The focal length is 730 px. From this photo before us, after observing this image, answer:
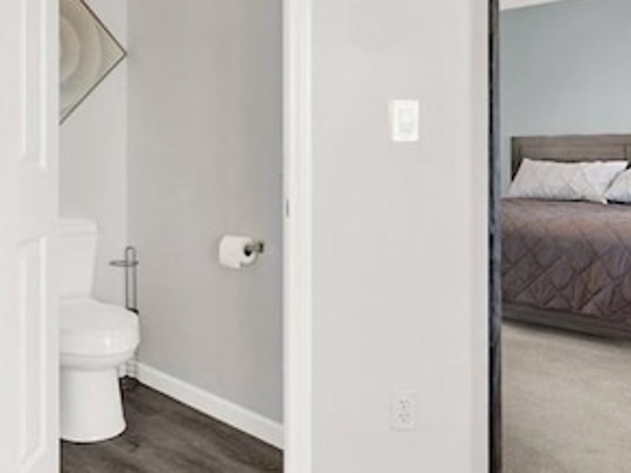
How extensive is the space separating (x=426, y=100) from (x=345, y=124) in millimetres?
239

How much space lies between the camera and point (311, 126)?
2.15 metres

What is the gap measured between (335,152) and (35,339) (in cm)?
100

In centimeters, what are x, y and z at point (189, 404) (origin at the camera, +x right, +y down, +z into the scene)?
(-55, 71, 323)

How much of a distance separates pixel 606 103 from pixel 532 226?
0.68m

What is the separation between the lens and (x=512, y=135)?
2.94 m

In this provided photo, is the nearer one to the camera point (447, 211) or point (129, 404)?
point (447, 211)

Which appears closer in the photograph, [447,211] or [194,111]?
[447,211]

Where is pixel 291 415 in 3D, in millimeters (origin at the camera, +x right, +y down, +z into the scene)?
(-78, 521, 2260)

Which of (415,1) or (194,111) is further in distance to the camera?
(194,111)

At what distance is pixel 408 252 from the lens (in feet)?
7.15

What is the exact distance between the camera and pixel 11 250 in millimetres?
1820

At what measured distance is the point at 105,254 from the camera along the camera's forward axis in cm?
347

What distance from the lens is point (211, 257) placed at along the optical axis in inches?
122

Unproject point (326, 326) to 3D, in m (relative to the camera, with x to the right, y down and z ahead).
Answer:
(0.03, 0.26, 2.23)

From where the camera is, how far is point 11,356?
1863mm

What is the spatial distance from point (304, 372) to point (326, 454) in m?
0.25

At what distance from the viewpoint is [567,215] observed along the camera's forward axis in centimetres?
339

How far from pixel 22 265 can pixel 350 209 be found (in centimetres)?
93

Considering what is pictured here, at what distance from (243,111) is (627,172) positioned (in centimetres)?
161

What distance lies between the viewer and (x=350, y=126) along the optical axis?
7.05 feet
